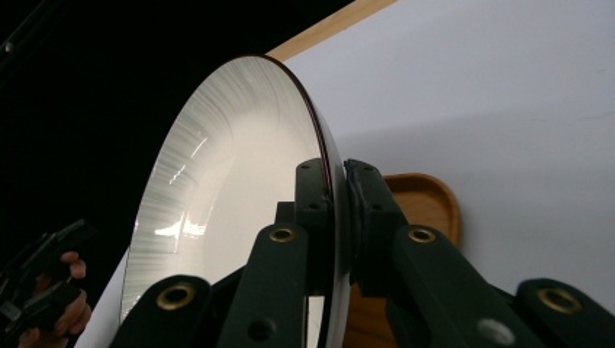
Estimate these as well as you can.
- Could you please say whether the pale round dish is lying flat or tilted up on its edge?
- The dish is tilted up on its edge.
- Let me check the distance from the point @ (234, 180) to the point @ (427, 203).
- ~11.9 centimetres
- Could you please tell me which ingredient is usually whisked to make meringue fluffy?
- Egg whites
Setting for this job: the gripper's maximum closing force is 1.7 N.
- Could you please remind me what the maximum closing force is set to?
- The maximum closing force is set to 1.7 N.
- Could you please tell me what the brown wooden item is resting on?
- A white surface
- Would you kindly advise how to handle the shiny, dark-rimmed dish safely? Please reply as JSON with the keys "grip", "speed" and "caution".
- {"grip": "firm but gentle, on the rim", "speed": "slow", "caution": "avoid knocking it, as it may chip or break"}
